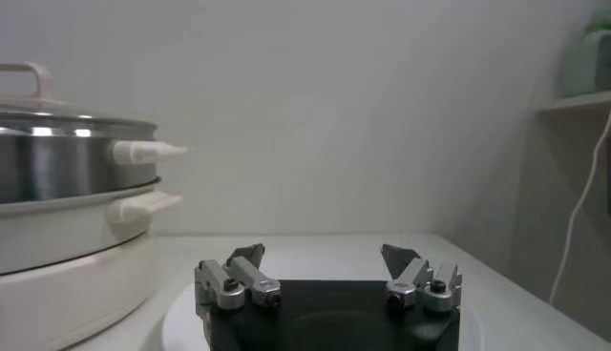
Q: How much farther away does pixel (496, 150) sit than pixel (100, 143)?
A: 40.5 cm.
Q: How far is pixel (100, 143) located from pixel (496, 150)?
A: 76.2 cm.
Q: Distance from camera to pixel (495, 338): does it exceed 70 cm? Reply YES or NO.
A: NO.
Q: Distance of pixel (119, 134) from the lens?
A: 33.4 cm.
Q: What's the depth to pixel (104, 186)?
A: 32.1 cm.
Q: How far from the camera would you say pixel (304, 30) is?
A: 64.0 cm.
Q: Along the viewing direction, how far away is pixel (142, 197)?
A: 35.8 cm.
